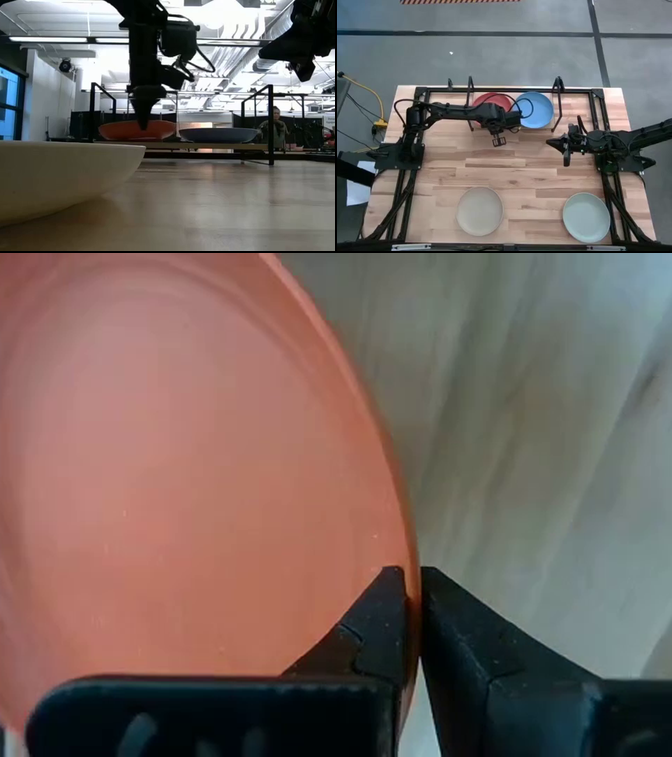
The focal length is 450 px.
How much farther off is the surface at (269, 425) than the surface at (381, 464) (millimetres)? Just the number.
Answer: 28
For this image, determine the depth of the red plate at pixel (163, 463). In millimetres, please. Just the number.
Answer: 140
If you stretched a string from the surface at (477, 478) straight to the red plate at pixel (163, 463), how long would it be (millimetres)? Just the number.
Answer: 106
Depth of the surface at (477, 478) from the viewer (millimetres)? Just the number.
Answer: 162
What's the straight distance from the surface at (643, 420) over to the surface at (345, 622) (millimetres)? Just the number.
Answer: 124
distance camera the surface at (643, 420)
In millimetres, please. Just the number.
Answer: 137
